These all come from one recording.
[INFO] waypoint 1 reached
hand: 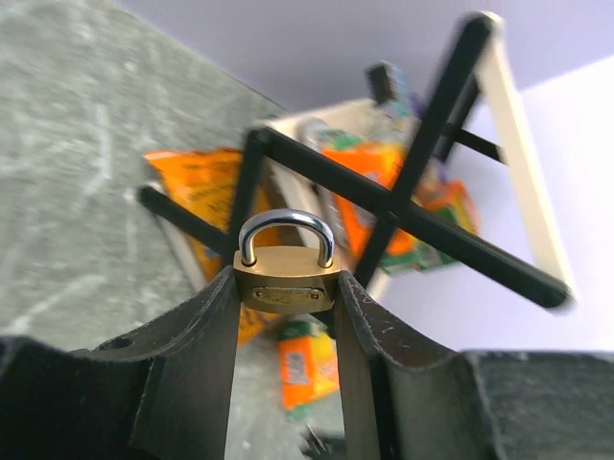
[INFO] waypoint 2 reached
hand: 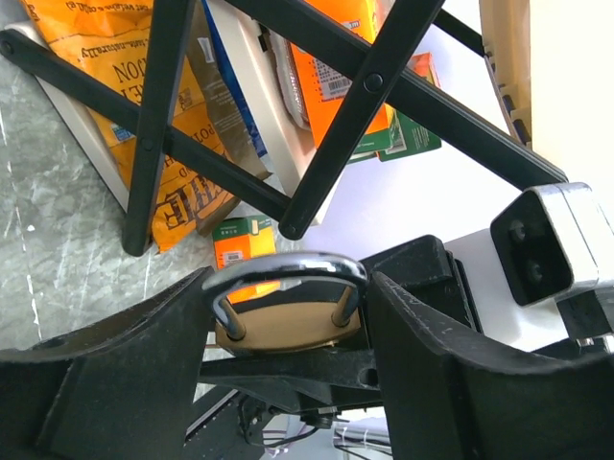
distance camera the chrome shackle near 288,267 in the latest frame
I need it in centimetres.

10 cm

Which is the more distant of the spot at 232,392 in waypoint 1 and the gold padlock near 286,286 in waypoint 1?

the spot at 232,392 in waypoint 1

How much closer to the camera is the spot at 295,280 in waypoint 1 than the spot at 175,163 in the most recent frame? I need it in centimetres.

29 cm

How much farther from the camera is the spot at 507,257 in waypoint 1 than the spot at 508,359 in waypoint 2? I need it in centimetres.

25 cm

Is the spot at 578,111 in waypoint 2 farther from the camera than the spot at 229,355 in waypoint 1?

yes

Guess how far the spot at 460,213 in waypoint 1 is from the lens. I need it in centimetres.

46 cm

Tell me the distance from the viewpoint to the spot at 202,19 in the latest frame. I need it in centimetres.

51 cm

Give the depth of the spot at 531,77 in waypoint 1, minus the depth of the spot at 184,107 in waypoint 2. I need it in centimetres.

32 cm

